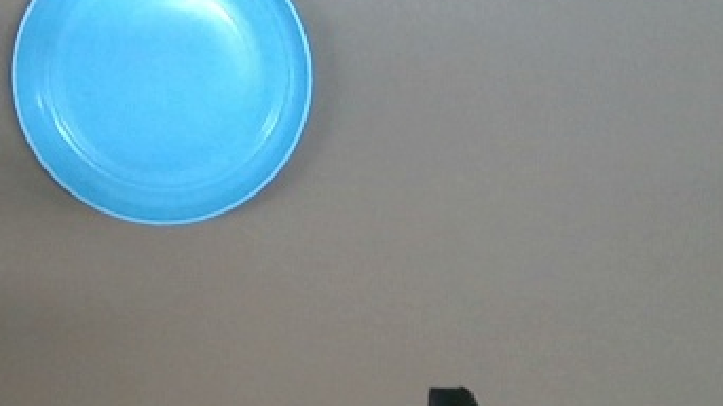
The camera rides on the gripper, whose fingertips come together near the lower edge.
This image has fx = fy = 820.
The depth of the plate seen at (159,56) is 55 cm.
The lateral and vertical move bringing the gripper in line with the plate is 4 cm to the left and 5 cm up.
